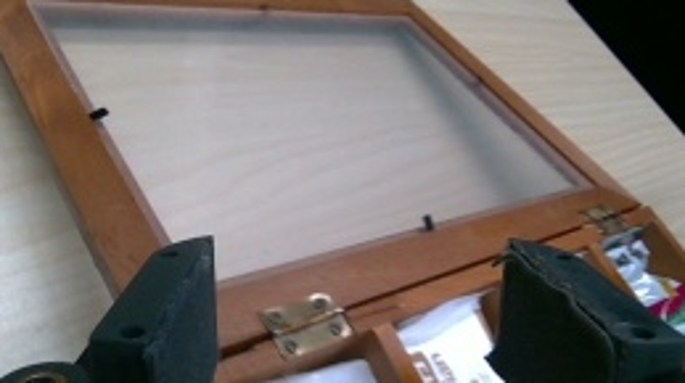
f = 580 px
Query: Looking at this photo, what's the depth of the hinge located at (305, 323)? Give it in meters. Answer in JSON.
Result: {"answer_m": 0.161}
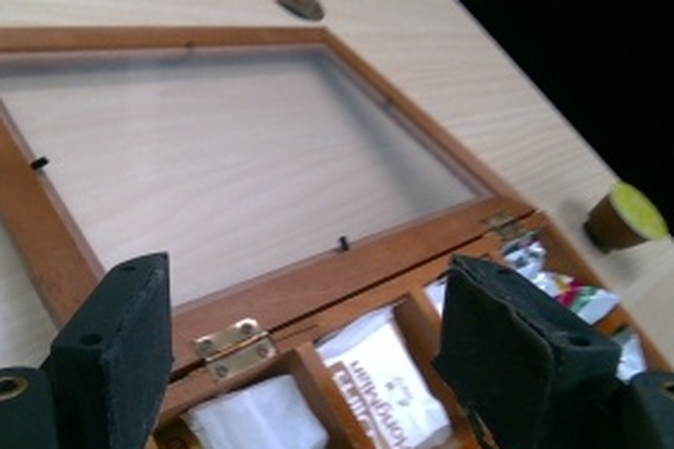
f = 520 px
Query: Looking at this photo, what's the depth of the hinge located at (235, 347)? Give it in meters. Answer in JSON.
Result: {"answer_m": 0.163}
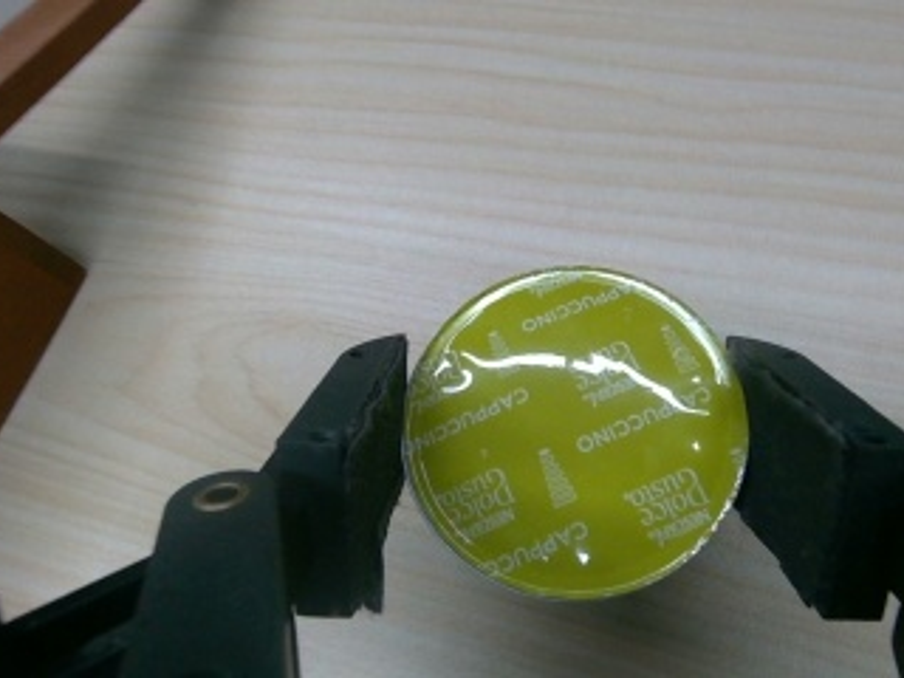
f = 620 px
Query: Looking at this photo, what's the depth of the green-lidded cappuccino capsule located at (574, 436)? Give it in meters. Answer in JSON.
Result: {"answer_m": 0.086}
